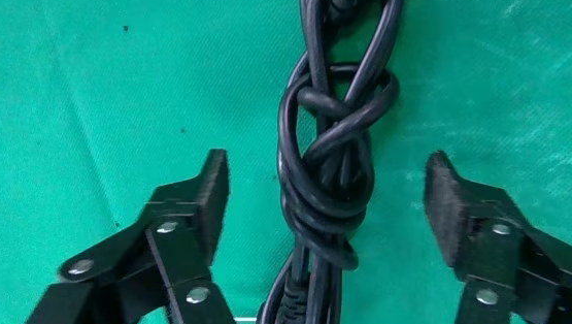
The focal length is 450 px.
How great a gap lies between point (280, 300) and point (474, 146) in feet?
0.361

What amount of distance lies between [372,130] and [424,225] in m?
0.049

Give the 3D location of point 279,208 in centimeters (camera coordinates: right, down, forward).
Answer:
(-0.3, 2.2, 21.7)

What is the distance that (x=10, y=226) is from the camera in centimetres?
28.1

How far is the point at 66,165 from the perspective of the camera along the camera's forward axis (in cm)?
24.9

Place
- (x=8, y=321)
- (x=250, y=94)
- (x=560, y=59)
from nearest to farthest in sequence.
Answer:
(x=560, y=59) < (x=250, y=94) < (x=8, y=321)

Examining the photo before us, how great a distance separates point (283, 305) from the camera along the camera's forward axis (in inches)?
8.17

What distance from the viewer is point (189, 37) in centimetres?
20.0

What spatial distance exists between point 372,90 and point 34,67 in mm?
176

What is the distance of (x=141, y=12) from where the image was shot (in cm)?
20.2

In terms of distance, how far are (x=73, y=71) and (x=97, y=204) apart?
0.074 metres

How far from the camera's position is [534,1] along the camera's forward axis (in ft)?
0.502

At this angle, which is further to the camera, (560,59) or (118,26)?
(118,26)

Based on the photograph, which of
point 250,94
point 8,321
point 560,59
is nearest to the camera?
point 560,59

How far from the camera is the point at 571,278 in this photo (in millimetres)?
101

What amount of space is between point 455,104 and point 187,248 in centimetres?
11.9

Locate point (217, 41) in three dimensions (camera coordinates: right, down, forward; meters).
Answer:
(-0.030, -0.053, 0.196)

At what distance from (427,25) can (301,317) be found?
0.135m

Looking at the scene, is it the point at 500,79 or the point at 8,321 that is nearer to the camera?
the point at 500,79

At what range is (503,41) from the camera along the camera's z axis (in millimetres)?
161

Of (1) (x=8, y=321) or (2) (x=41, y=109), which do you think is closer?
(2) (x=41, y=109)

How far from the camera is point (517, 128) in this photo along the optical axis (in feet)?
0.558

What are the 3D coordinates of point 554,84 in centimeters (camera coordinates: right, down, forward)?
(9.9, -2.9, 16.0)
